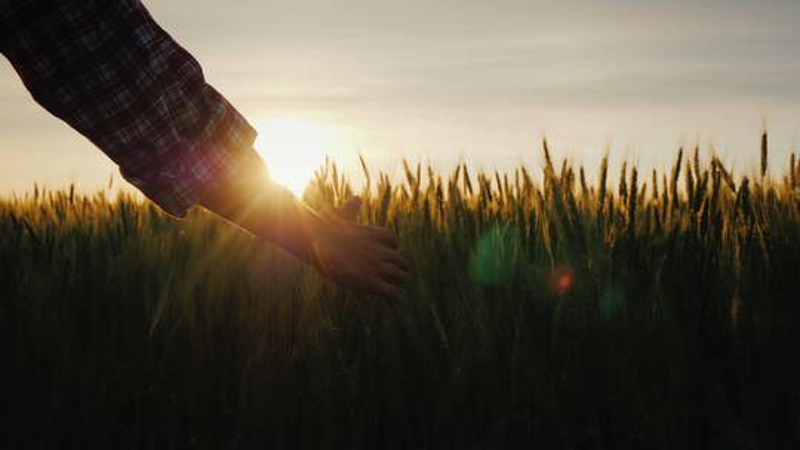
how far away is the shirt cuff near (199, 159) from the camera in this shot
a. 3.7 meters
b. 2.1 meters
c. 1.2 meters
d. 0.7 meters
c
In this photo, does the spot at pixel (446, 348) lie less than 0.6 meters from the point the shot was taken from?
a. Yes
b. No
b
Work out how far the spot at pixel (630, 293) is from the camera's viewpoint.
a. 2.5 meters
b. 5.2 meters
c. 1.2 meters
c
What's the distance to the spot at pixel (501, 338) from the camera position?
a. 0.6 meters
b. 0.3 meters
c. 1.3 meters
c
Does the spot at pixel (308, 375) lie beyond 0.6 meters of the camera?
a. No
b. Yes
b
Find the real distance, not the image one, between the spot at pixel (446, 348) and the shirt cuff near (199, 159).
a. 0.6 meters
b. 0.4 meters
b
